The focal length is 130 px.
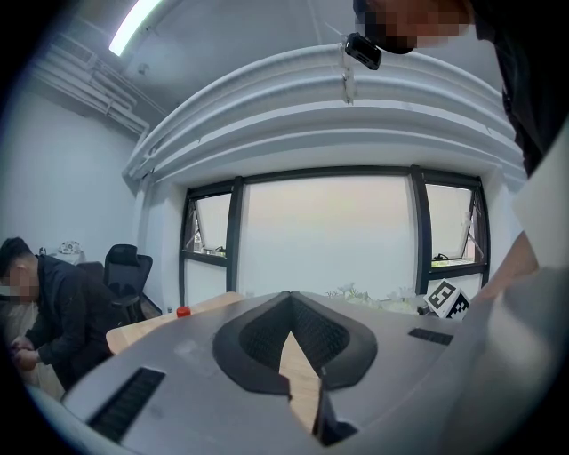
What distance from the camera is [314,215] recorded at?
111.1 centimetres

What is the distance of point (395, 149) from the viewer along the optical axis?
27.81 inches

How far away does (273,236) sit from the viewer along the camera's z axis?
3.923 feet

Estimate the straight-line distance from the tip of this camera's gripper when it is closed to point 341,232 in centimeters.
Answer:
101.4

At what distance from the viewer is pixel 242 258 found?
1264mm

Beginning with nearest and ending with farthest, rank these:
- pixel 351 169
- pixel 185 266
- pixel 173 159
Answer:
pixel 351 169 < pixel 173 159 < pixel 185 266

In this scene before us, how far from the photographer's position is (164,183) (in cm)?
143.9

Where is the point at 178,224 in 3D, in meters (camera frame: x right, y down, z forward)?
(-1.392, -0.037, 1.456)

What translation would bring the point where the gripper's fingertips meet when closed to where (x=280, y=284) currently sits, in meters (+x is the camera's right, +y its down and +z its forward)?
(-0.062, 0.451, 1.012)

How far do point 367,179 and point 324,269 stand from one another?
2.745 ft

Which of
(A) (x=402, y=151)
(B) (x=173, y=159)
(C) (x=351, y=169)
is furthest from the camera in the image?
(B) (x=173, y=159)

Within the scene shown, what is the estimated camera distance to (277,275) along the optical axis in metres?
1.140

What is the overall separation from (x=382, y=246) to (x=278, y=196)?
982mm

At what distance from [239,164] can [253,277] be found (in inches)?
40.66

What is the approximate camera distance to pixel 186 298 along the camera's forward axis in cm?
142.7

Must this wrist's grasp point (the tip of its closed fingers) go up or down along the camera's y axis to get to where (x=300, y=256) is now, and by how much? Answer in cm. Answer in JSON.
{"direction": "down", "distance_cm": 19.0}

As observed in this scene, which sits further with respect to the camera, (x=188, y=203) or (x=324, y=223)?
(x=188, y=203)

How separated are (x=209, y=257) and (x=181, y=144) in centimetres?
118.3

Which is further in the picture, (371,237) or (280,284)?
(280,284)

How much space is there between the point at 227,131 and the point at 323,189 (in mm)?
964

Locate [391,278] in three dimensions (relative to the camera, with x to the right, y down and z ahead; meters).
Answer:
(0.819, 0.402, 0.858)

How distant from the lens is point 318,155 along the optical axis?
920mm

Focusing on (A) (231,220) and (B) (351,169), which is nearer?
(B) (351,169)

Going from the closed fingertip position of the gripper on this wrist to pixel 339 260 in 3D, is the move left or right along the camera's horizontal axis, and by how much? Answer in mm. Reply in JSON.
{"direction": "right", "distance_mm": 406}

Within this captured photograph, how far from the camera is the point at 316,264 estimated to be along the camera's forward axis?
3.467 ft

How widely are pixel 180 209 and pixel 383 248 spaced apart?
225.3 cm

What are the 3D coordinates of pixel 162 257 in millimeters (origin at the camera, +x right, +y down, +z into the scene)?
(-1462, 353, 1230)
